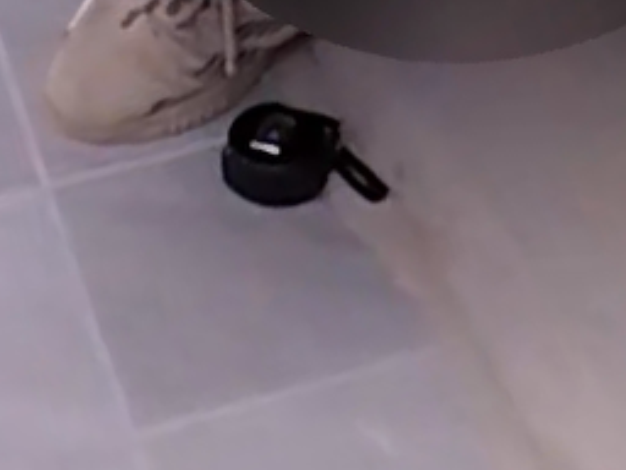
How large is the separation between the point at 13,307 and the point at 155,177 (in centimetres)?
12.6

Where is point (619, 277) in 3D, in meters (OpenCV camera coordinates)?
(0.168, 0.023, 0.795)

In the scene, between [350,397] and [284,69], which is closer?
[350,397]

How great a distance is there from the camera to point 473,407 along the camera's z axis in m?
0.753

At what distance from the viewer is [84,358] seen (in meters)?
0.773

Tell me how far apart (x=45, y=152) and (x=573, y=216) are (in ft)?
1.052

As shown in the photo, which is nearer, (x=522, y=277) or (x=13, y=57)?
(x=522, y=277)

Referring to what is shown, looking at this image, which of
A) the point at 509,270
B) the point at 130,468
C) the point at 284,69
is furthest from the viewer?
the point at 284,69

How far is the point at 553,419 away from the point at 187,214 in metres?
0.244

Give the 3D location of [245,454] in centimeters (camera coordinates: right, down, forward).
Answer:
(-3.5, 11.3, 73.4)

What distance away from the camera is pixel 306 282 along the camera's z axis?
0.807 metres

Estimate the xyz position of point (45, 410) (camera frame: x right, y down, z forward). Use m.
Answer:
(-0.144, 0.094, 0.753)

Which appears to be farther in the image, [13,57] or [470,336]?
[13,57]

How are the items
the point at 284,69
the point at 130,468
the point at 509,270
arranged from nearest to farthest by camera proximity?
the point at 130,468 → the point at 509,270 → the point at 284,69

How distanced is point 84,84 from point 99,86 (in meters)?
0.012

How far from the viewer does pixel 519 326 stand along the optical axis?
30.83 inches

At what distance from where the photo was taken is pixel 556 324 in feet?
2.570

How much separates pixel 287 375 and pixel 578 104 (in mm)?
272

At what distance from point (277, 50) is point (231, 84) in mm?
37

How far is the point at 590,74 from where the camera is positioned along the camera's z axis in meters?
0.912

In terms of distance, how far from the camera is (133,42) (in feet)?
2.896

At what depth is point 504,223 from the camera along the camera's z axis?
2.724 ft

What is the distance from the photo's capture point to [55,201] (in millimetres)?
849
